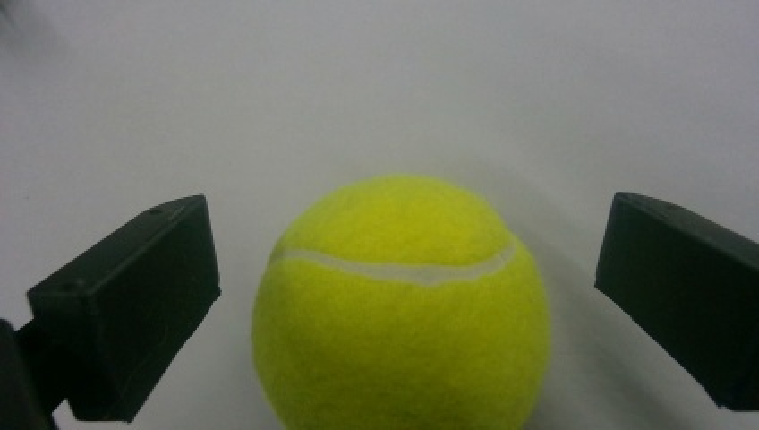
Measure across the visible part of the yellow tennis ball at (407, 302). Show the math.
True size ≈ 5.5 cm
Opposite edges: (256, 302), (545, 302)
Apparent size = 545 − 256 = 289 px
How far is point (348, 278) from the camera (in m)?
0.065
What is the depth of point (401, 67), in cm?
15.7
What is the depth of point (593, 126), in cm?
12.9
